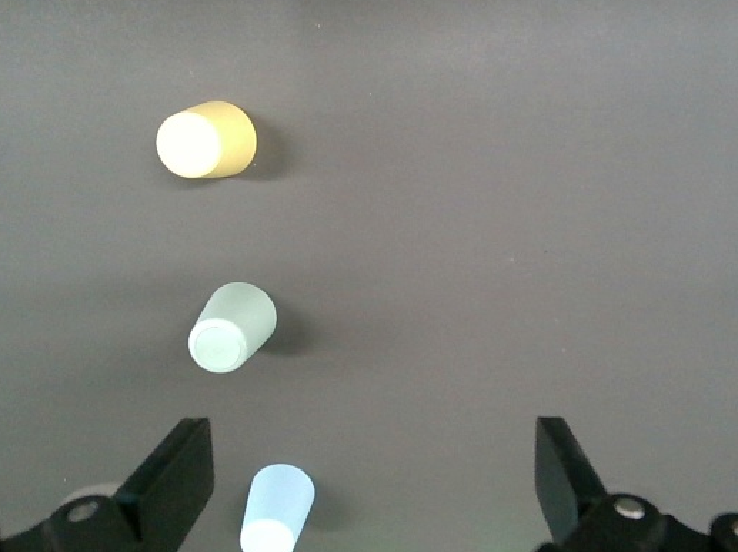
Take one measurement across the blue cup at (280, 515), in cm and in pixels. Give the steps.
Physical size ≈ 6.8 cm
Edge pixels: (245, 504), (305, 524)
Size in the image = √((305 − 245)² + (524 − 504)²) = 63 px
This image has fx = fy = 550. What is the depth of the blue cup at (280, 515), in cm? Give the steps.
Depth = focal length × physical size / size in the image = 550 × 6.8 / 63 = 59.4 cm
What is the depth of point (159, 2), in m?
0.523
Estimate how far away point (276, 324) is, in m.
0.606
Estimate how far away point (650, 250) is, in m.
0.589
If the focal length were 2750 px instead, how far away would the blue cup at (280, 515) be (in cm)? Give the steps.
Depth = focal length × physical size / size in the image = 2750 × 6.8 / 63 = 296.8 cm
